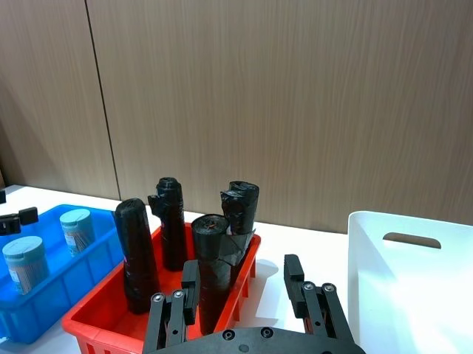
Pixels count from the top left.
Tell me the width of the black roll at (142, 284) in the real world.
A. 5.4 cm
B. 3.7 cm
B. 3.7 cm
